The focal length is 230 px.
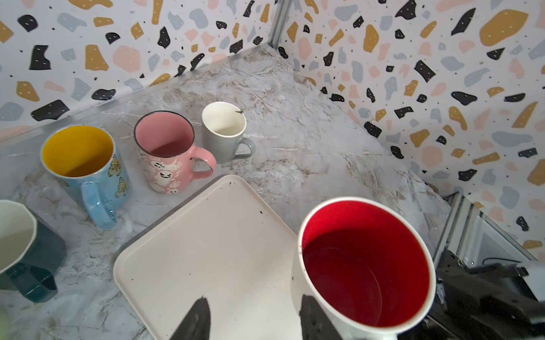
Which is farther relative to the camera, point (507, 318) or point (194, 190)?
point (194, 190)

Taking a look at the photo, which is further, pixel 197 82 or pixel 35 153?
pixel 197 82

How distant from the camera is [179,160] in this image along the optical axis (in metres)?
0.334

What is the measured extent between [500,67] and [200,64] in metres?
0.709

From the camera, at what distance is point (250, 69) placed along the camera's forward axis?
0.679 m

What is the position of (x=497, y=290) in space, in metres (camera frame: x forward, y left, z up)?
(0.144, -0.136, -0.068)

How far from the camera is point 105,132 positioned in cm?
30.6

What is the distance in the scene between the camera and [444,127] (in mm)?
651

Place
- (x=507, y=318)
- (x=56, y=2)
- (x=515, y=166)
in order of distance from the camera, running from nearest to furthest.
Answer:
(x=507, y=318) < (x=56, y=2) < (x=515, y=166)

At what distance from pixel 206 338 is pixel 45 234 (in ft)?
0.958

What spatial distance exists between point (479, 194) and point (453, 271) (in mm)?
659

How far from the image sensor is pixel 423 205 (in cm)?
61.9

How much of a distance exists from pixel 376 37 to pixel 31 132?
2.670ft

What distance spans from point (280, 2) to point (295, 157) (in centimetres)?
48.7

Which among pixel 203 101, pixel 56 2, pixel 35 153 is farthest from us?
pixel 203 101

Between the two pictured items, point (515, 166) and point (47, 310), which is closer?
point (47, 310)

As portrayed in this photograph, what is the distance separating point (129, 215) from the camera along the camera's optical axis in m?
0.368

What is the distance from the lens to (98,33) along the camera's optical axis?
402 millimetres

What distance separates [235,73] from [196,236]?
17.78 inches

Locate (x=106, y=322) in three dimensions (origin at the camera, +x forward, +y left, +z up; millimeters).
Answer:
(288, 233, -199)

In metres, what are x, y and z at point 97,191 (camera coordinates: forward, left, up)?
(0.280, 0.231, -0.026)

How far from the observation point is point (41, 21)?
333mm

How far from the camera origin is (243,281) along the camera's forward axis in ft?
1.222
